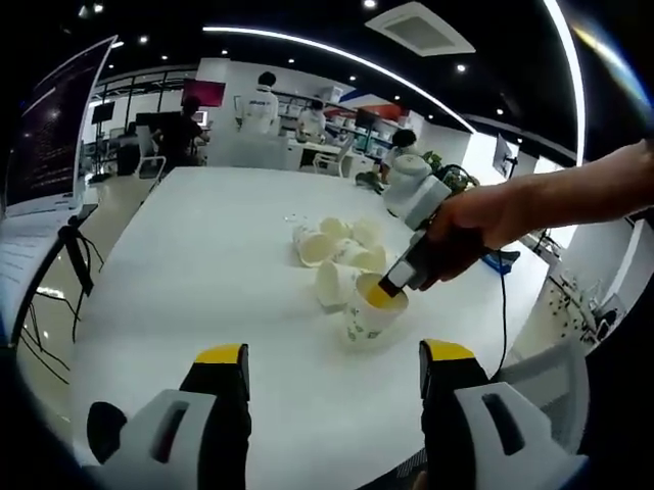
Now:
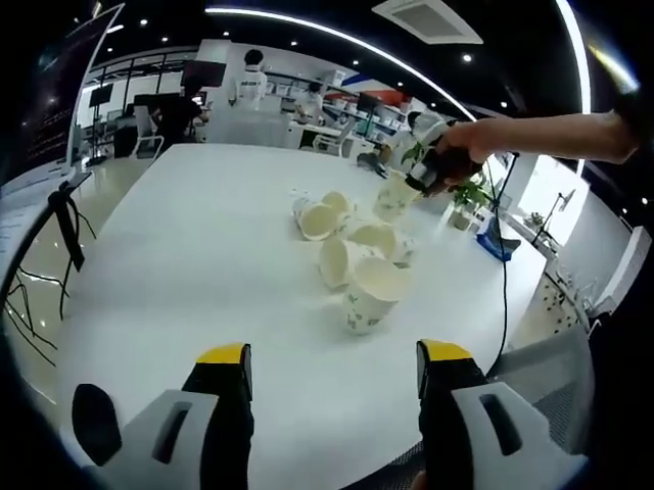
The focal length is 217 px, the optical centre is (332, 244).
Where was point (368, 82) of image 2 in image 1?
[365, 97]
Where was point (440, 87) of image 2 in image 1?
[437, 98]
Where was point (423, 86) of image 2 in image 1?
[420, 98]
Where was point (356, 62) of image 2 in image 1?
[352, 78]
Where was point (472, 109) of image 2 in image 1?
[469, 119]
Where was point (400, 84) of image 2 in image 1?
[397, 97]
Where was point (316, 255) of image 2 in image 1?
[314, 277]
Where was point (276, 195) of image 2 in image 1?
[276, 221]
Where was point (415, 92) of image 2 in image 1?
[412, 105]
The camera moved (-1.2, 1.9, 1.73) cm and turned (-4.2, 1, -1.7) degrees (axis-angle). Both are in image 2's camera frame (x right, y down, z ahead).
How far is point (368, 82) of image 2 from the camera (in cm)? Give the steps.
Same point in image 1: (365, 97)
Lens distortion: too large to triangulate
Depth by eye ≈ 452.9 cm
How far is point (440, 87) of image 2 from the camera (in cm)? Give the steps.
Same point in image 1: (437, 98)
Lens distortion: too large to triangulate
Depth by eye ≈ 349.6 cm
